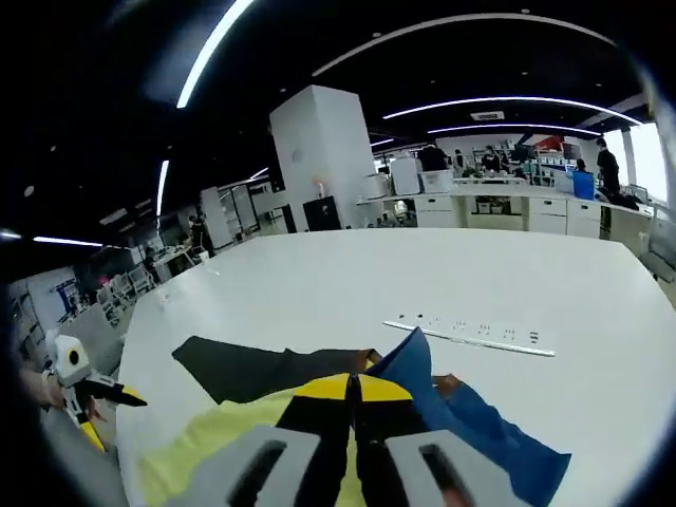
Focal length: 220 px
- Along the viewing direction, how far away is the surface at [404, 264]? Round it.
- The surface at [404, 264] sits about 58 cm away.
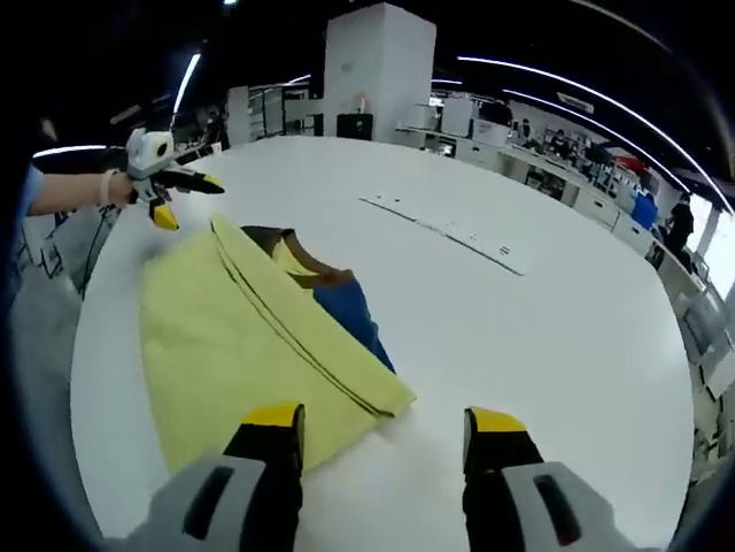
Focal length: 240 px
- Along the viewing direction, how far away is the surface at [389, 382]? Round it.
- The surface at [389, 382] sits about 15 cm away.
